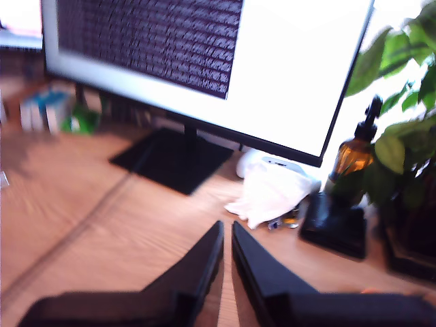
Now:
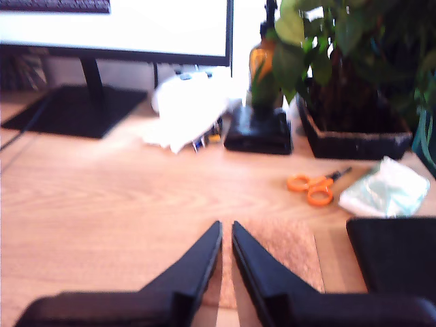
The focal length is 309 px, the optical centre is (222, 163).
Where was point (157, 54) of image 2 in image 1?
[255, 138]
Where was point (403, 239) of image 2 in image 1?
out of view
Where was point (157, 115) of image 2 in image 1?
[239, 180]
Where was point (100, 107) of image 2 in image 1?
[191, 160]
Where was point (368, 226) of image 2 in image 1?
out of view
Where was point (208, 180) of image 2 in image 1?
hidden
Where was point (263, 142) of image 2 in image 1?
[338, 242]
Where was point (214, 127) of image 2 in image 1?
[291, 211]
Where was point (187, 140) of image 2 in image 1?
[265, 220]
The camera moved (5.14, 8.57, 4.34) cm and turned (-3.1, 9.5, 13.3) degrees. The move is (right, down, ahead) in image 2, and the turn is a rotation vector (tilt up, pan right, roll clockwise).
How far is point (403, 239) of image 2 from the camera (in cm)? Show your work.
Match in image 1: out of view, so can't triangulate
Estimated depth ≈ 27.3 cm
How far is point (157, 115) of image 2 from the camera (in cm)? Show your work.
Match in image 1: (239, 180)
Lens distortion: small
Corrected for the turn = (239, 180) rotated by (3.1, -9.5, -13.3) degrees = (190, 165)
Shift in y = 165 − 115 = 50 px
Pixels from centre = 165 − 163 = 2 px
Depth = (focal length × move down − pixels from centre × move ahead) ÷ shift = (309 × 8.57 − 2 × 4.34) ÷ 50 = (2648.13 − 8.68) ÷ 50 = 2639.45 ÷ 50 = 52.8 cm
